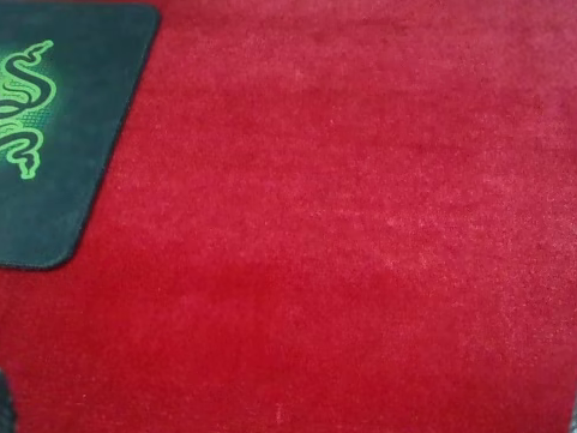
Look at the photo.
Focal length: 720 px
Measure the surface at [239, 43] to the surface at [49, 59], straight line. -> 153 millimetres
From the camera, how far is the surface at [494, 179]? -> 476 millimetres
How far back from the lens is the surface at [472, 23]? -> 587 millimetres
